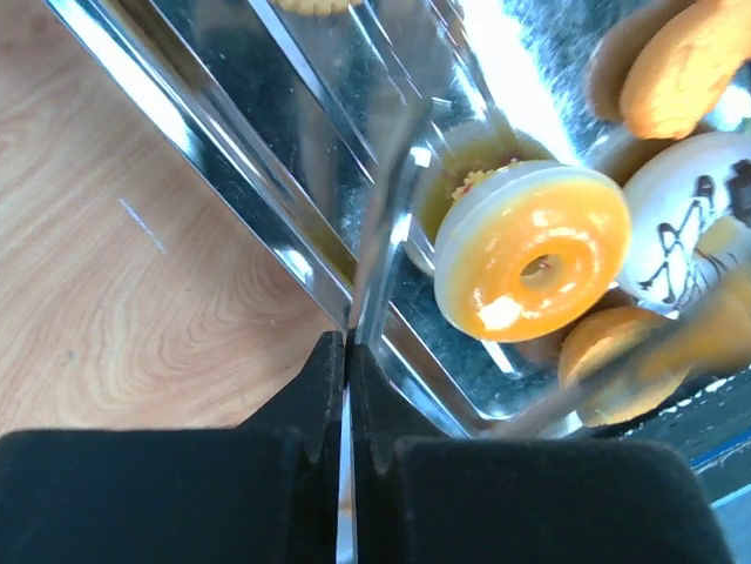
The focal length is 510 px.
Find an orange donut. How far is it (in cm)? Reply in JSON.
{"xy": [536, 228], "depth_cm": 15.6}
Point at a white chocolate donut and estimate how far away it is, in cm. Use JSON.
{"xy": [682, 190], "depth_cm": 16.7}
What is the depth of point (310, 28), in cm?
14.5
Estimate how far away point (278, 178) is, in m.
0.166
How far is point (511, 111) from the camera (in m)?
0.169
